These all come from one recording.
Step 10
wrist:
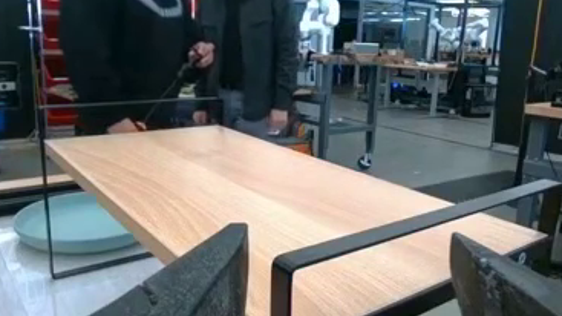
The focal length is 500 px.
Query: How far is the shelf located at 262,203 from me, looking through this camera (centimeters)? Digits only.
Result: 33
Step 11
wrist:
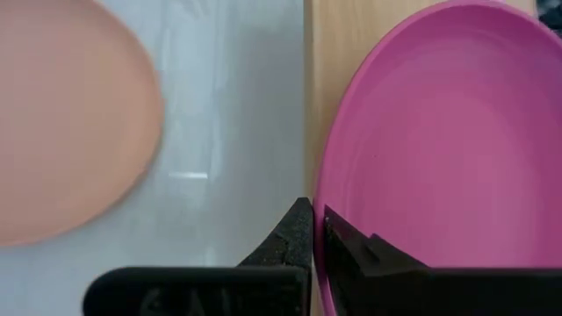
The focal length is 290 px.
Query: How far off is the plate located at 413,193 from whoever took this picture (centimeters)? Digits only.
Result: 13
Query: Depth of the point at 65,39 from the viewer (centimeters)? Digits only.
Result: 23
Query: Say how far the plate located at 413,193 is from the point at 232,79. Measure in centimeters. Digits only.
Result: 21
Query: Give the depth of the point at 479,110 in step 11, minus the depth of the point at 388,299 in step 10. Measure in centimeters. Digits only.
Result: -7
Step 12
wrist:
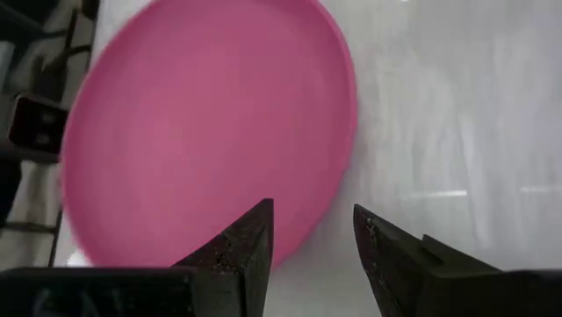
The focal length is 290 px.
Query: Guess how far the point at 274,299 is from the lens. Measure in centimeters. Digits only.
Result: 15
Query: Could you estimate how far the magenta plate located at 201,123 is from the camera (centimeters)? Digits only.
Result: 19
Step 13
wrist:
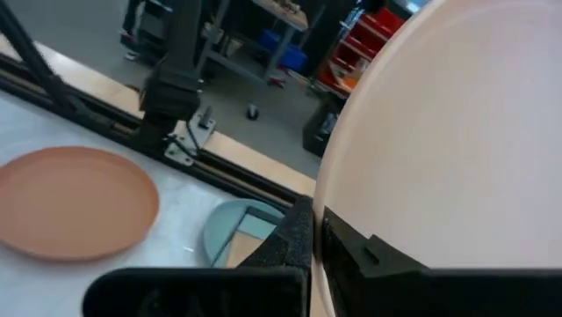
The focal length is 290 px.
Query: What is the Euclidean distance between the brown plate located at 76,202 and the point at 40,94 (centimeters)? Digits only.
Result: 23
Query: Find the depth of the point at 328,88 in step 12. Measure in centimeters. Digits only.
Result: 16
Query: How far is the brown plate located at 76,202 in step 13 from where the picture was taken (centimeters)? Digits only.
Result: 36
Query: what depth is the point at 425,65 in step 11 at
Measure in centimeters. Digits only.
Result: 14
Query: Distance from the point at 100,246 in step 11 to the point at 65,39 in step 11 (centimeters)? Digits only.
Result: 17
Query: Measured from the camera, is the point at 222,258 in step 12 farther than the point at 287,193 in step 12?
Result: no
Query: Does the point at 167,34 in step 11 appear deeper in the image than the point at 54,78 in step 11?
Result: yes
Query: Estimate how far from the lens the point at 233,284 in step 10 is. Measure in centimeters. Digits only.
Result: 9
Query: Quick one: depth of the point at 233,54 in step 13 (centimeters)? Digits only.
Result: 284
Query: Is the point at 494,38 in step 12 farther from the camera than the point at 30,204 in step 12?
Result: no
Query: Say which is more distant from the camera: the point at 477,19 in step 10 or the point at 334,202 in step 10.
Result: point at 477,19 in step 10
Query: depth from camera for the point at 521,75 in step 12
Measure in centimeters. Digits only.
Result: 13
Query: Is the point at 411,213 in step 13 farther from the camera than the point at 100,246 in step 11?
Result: no
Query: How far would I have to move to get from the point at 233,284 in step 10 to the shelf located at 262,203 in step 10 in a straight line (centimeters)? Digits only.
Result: 24
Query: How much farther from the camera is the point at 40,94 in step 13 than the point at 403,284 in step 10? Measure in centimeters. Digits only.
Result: 22
